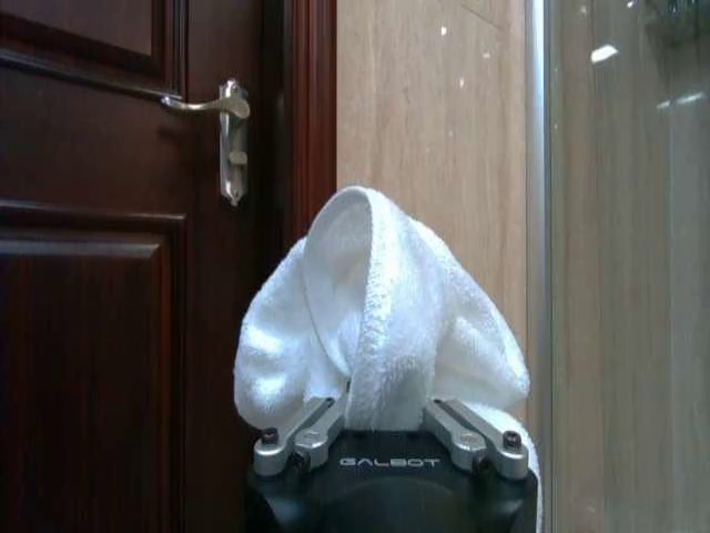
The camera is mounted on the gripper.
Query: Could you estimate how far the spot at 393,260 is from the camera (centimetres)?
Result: Around 17.5 cm
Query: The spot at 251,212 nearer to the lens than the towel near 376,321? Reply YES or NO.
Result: NO
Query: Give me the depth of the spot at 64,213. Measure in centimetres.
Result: Around 46.9 cm
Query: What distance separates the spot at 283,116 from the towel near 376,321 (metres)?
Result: Around 0.453 m
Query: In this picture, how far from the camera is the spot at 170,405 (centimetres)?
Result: Around 52.9 cm
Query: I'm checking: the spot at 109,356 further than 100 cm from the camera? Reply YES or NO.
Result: NO
